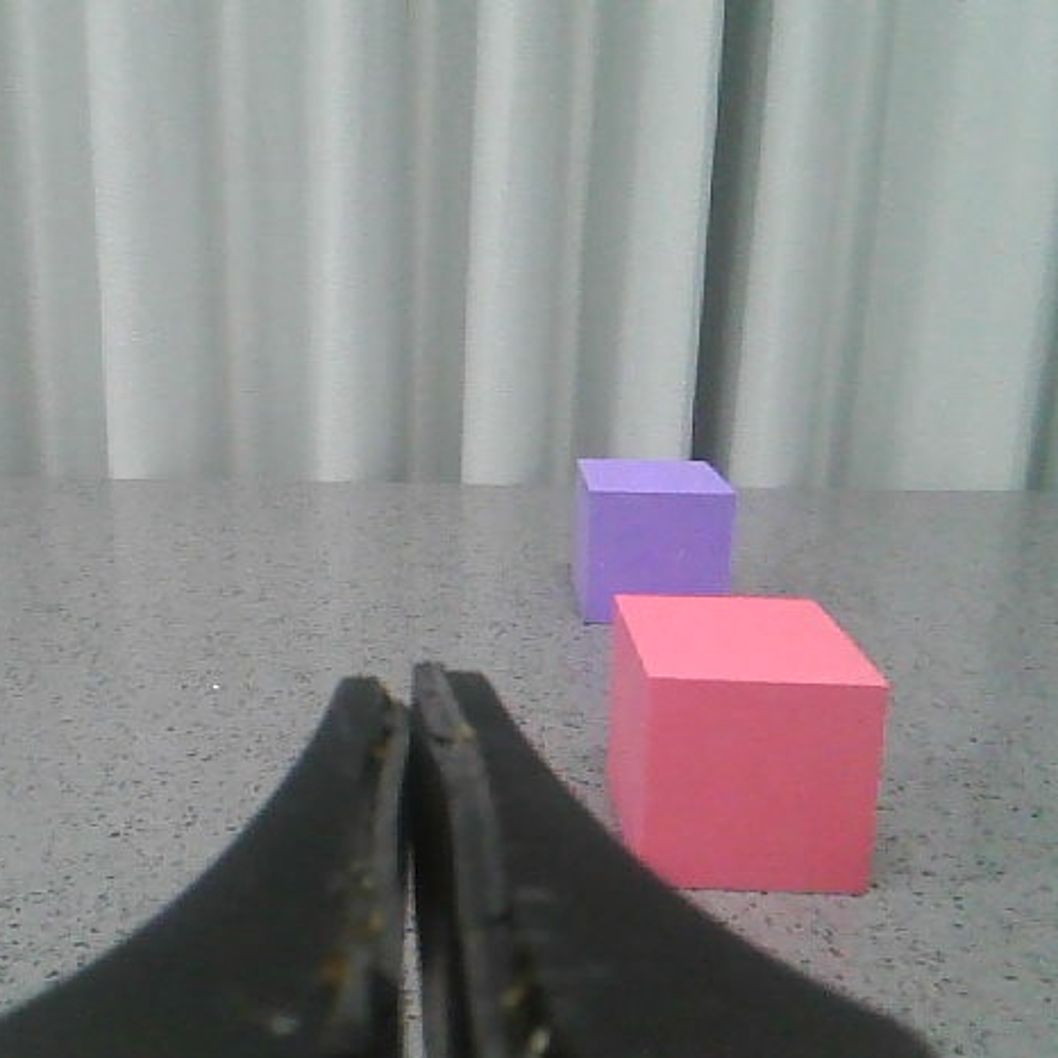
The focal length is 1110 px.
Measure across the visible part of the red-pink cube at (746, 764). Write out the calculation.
Real size ≈ 8.1 cm
Edges: (743, 888), (752, 598)
Size in the image = √((752 − 743)² + (888 − 598)²) = 290 px
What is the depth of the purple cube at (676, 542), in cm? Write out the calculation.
Real size ≈ 6.4 cm
Edges: (578, 540), (732, 544)
Size in the image = √((732 − 578)² + (544 − 540)²) = 154 px
Depth = focal length × real size / size in the image = 1110 × 6.4 / 154 = 46.1 cm
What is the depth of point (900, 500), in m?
0.677
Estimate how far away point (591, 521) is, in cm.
46.9
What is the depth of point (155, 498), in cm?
67.6
